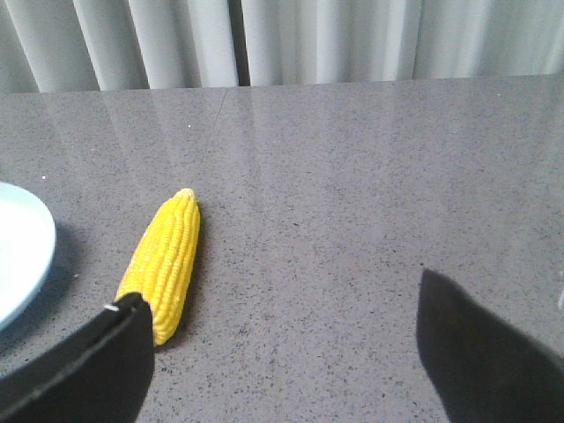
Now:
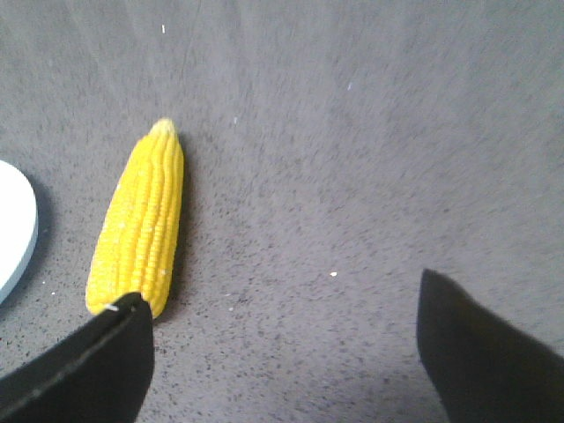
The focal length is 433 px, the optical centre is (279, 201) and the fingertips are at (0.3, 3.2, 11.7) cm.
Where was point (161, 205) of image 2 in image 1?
[180, 247]
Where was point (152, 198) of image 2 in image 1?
[173, 241]
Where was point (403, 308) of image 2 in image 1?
[383, 340]
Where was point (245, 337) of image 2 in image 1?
[243, 361]
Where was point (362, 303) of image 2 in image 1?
[348, 335]
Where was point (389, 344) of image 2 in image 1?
[370, 368]
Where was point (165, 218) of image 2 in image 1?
[182, 258]
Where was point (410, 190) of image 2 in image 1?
[391, 248]
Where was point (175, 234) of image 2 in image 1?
[189, 273]
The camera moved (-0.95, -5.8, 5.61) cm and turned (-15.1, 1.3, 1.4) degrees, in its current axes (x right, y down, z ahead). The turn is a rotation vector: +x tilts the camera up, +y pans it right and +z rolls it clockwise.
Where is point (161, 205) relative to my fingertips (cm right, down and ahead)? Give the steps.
Match in image 1: (180, 247)
Lens distortion: small
With the camera's turn undone = (180, 247) rotated by (15.1, -1.3, -1.4) degrees = (169, 135)
Shift in y = 135 - 205 = -70 px
Pixels from centre = 135 - 201 = -66 px
Depth = (focal length · move down - pixels from centre · move ahead) / shift = (433 · (-5.8) - (-66) · 5.61) / (-70) = (-2511.4 - (-370.26)) / (-70) = -2141.14 / (-70) = 30.6 cm
Right of the camera = (x - centre x) · depth / focal length = (161 - 279) · 30.6 / 433 = -8.3 cm
Down from the camera = (y - centre y) · depth / focal length = (205 - 201) · 30.6 / 433 = 0.3 cm
From the fingertips = (right, down, depth) - fingertips = (-8.3, 0.3, 30.6) - (0.3, 3.2, 11.7) = (-8.6, -2.9, 18.9) cm
Would closing now pinch that exact spot? no
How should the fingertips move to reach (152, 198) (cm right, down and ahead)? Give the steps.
Match in image 1: (173, 241)
Lens distortion: small
With the camera's turn undone = (173, 241) rotated by (15.1, -1.3, -1.4) degrees = (161, 129)
Shift in y = 129 - 198 = -69 px
Pixels from centre = 129 - 201 = -72 px
Depth = (focal length · move down - pixels from centre · move ahead) / shift = (433 · (-5.8) - (-72) · 5.61) / (-69) = (-2511.4 - (-403.92)) / (-69) = -2107.48 / (-69) = 30.5 cm
Right of the camera = (x - centre x) · depth / focal length = (152 - 279) · 30.5 / 433 = -8.9 cm
Down from the camera = (y - centre y) · depth / focal length = (198 - 201) · 30.5 / 433 = -0.2 cm
From the fingertips = (right, down, depth) - fingertips = (-8.9, -0.2, 30.5) - (0.3, 3.2, 11.7) = (-9.2, -3.4, 18.8) cm
Would closing now pinch that exact spot? no
